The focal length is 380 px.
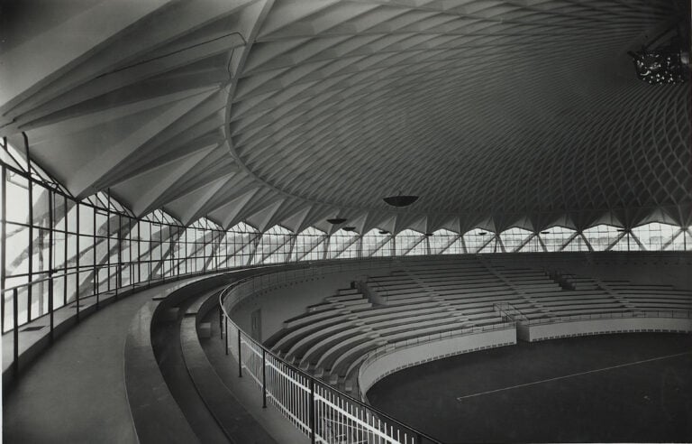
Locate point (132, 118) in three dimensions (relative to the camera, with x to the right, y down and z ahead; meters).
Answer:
(-7.52, -3.62, 13.50)

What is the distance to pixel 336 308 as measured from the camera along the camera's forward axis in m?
29.4

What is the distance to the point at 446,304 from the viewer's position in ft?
108

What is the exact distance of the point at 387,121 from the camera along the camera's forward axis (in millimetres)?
21953

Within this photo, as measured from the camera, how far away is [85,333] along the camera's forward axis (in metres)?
9.37

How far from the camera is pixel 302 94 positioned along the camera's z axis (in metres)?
15.6

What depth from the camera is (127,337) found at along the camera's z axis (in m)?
7.87

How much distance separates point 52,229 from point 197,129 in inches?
238

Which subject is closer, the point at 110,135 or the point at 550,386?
the point at 110,135

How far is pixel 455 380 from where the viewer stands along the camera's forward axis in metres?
21.1

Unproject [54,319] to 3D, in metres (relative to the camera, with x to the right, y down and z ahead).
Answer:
(-7.57, 2.54, 9.98)

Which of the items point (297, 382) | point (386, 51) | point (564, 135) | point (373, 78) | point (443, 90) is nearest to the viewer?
point (297, 382)

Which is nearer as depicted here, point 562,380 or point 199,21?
point 199,21

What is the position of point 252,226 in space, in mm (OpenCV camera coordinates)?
(-9799, 426, 40375)

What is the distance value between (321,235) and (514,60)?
34177 mm

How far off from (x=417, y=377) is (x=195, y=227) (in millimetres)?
21145

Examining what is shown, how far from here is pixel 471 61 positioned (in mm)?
16422

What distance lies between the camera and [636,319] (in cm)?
3369

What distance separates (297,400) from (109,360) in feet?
12.0

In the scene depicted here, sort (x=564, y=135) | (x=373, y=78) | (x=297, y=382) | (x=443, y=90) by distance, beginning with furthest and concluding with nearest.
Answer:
(x=564, y=135)
(x=443, y=90)
(x=373, y=78)
(x=297, y=382)

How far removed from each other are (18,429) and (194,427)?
1.98 metres

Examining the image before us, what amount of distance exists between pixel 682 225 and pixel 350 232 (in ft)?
127

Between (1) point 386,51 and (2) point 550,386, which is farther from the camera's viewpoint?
(2) point 550,386
